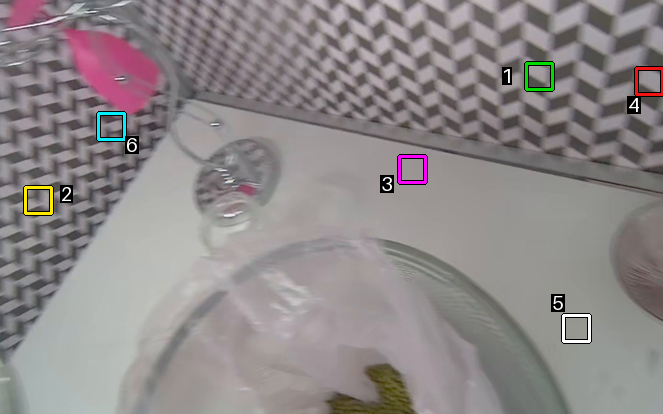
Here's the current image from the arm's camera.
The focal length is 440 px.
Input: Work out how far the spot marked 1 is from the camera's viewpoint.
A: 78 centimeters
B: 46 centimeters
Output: B
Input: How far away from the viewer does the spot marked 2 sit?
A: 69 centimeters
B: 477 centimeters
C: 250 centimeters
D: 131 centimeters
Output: A
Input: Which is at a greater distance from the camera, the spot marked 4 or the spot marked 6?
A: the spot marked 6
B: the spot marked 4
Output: A
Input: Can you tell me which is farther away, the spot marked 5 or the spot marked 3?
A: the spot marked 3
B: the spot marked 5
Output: A
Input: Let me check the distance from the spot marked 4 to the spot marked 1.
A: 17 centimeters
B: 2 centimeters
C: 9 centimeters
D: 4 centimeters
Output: C
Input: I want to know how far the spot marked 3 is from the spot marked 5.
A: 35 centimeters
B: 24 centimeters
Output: B
